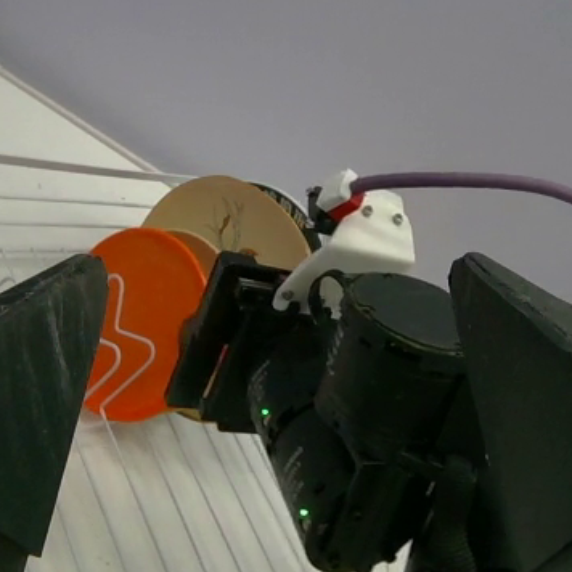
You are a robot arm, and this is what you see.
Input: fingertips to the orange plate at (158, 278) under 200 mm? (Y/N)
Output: N
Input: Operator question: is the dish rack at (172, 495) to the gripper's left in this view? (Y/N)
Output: Y
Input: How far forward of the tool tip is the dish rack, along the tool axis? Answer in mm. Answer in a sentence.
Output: The approach-axis offset between the TCP and the dish rack is 47 mm.
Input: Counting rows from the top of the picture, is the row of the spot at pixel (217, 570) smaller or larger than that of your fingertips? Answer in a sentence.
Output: The row number is larger for the spot at pixel (217, 570).
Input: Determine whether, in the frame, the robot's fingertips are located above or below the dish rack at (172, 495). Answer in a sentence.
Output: In the frame, the robot's fingertips are above the dish rack at (172, 495).
